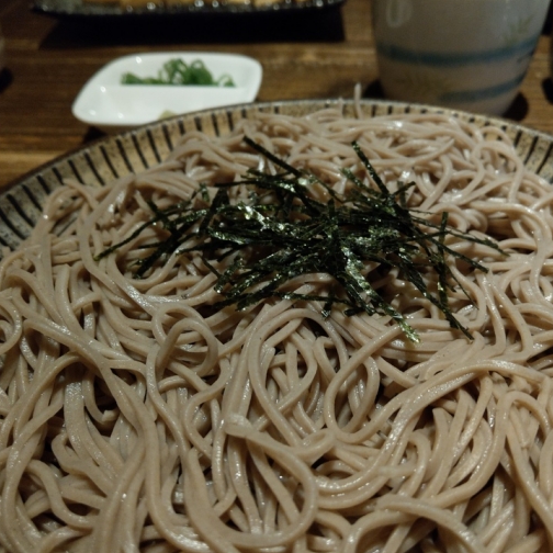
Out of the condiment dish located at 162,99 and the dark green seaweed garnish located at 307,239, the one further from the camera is the condiment dish.
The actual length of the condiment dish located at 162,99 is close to 8.6 cm.
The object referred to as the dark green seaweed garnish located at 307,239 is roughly 11.0 cm long.
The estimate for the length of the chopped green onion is 5.2 cm.
